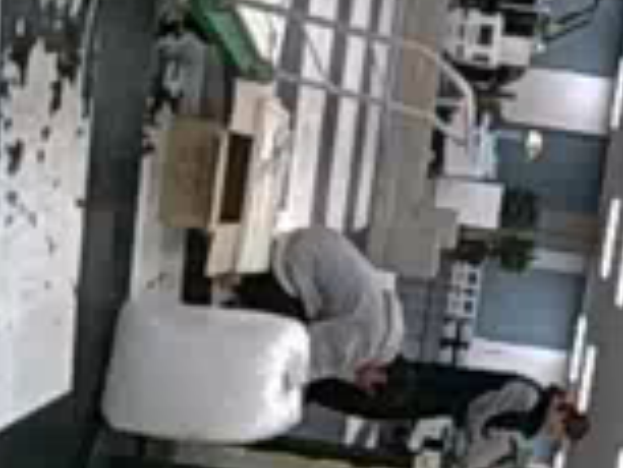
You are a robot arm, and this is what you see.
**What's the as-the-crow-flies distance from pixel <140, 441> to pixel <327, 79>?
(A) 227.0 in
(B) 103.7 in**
B

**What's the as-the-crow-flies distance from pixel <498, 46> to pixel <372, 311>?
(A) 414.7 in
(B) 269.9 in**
B

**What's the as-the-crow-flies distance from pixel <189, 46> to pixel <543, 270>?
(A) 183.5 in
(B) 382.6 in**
B

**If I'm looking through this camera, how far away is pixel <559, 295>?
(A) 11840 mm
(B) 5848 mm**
A

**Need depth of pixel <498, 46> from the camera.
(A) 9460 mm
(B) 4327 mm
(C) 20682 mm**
A

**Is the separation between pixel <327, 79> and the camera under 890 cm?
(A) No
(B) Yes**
B

